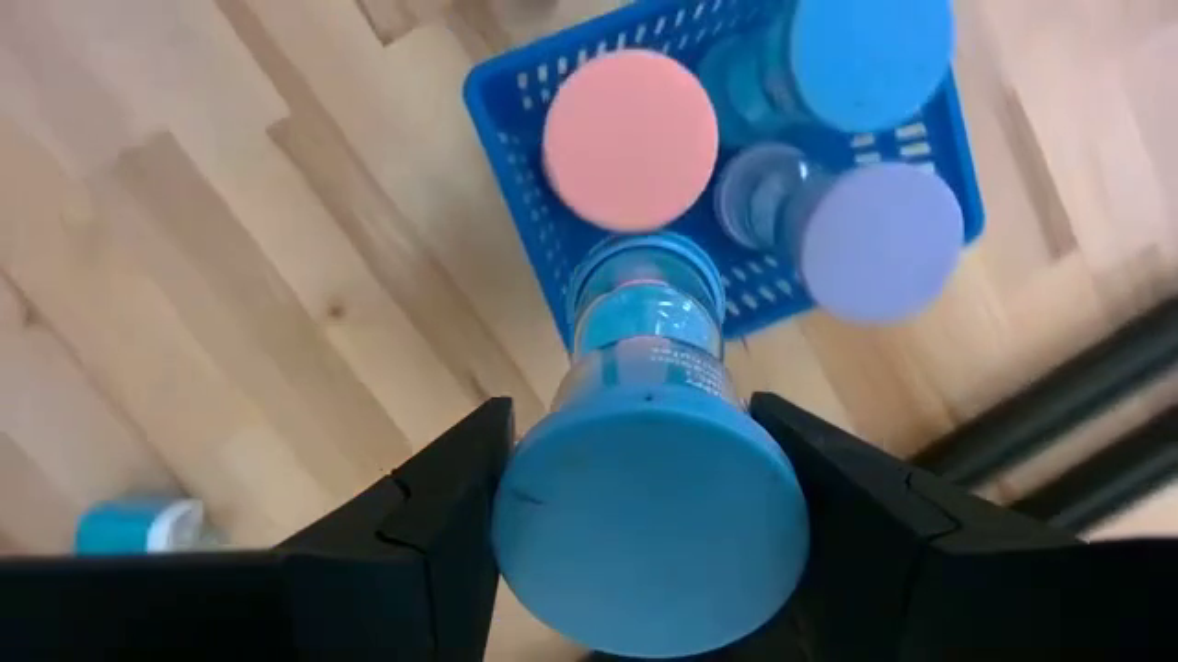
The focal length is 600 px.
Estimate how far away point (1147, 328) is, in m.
0.278
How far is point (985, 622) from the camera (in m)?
0.052
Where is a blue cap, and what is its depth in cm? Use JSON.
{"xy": [652, 525], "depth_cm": 8.0}
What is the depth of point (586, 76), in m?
0.146
